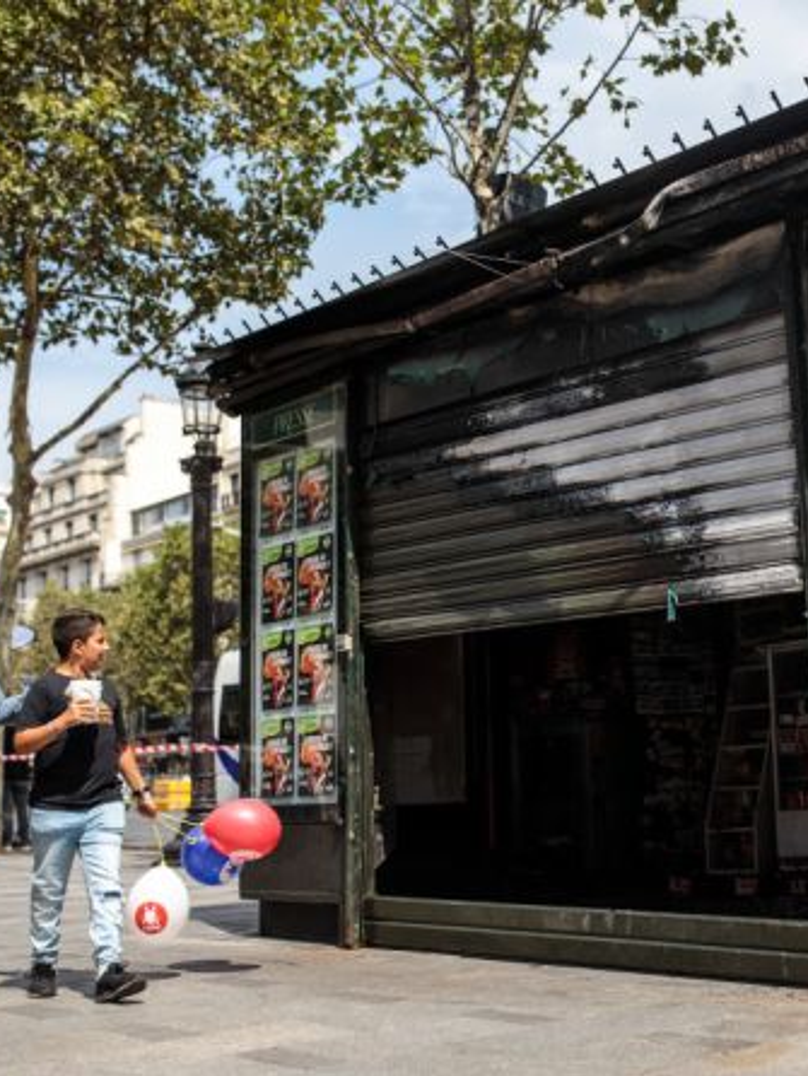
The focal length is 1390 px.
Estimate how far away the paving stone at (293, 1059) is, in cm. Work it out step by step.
Opposite edges: (243, 1052), (335, 1064)
Physical span ≈ 34.8 cm
Apparent span = √((335 - 243)² + (1064 - 1052)²) = 93 px
Depth = focal length × physical span / apparent span = 1390 × 34.8 / 93 = 520.1 cm
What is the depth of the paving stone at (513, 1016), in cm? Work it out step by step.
Opposite edges: (464, 1012), (549, 1022)
Physical span ≈ 36.7 cm
Apparent span = √((549 - 464)² + (1022 - 1012)²) = 86 px
Depth = focal length × physical span / apparent span = 1390 × 36.7 / 86 = 593.2 cm
